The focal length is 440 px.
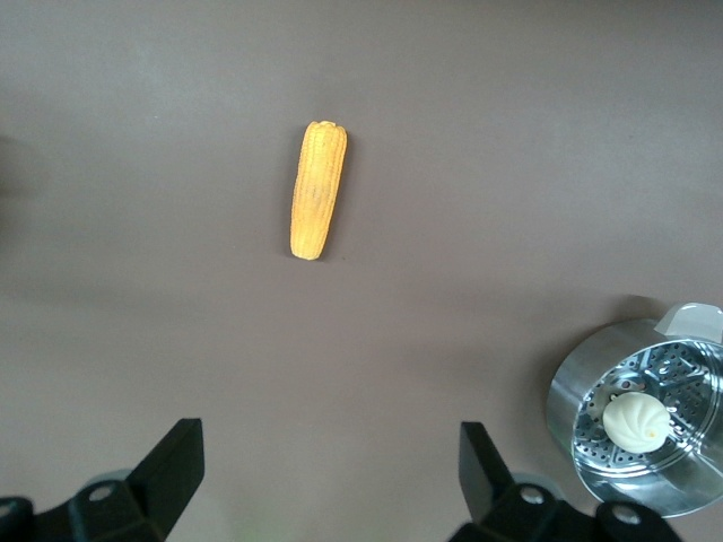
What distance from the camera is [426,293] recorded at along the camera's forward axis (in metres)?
0.556

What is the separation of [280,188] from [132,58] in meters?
0.217

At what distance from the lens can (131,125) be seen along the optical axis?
0.506 m

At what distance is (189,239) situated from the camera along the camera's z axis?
0.538 metres

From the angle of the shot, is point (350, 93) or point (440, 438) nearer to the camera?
point (350, 93)

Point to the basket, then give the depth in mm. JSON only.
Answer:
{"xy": [588, 446], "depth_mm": 592}

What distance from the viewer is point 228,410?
594 mm

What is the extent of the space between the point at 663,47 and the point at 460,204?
283 mm

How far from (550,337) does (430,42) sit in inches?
15.41

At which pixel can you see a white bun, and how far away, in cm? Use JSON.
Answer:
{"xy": [639, 420], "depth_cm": 54.2}

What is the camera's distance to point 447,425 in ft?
1.971

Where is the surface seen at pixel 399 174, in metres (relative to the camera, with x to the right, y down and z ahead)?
(0.042, -0.117, 0.521)

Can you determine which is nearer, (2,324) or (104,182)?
(104,182)

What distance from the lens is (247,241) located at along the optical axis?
53.9 cm

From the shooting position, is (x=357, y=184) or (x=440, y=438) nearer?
(x=357, y=184)

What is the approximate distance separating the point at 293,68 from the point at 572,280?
425 millimetres

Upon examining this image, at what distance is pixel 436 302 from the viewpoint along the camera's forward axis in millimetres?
558

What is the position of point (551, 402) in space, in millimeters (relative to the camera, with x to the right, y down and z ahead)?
(247, 171, 574)

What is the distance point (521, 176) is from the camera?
52.2 centimetres
